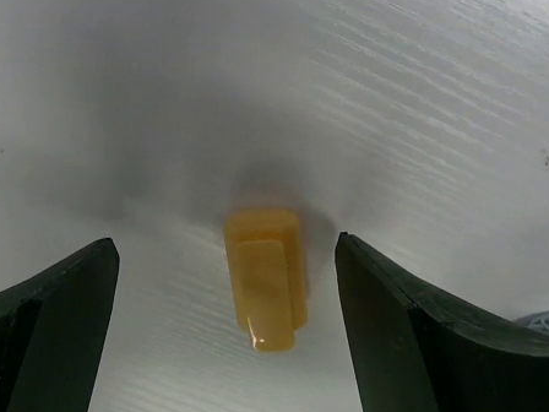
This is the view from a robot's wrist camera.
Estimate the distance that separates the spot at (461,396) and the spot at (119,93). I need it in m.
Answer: about 0.117 meters
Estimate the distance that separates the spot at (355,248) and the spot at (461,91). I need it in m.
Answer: about 0.054 meters
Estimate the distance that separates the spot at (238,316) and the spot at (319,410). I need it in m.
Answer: about 0.059 meters
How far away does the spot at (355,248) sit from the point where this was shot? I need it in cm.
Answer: about 13.1 centimeters
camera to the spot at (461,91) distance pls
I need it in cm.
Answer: about 13.8 centimeters
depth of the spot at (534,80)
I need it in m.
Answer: about 0.137 meters
